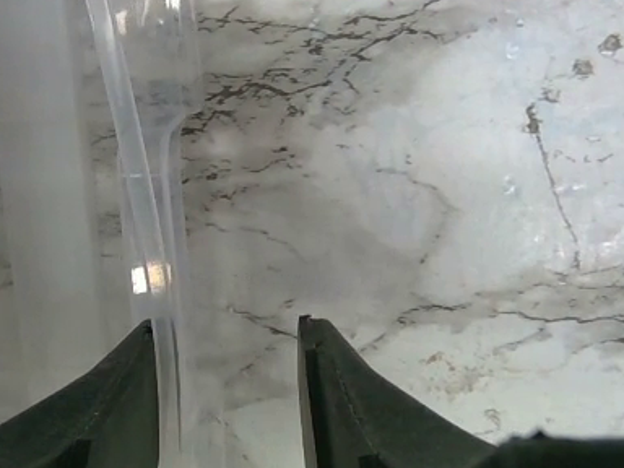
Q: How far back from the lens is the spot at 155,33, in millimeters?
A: It's roughly 171 mm from the lens.
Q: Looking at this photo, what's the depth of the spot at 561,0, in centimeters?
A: I'd estimate 15.2 cm.
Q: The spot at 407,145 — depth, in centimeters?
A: Roughly 16.8 cm.
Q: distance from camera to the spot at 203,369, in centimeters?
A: Looks like 19.8 cm.
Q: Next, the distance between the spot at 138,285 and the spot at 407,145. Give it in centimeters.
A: I get 9.0 cm.
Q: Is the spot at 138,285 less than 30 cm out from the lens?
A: Yes.
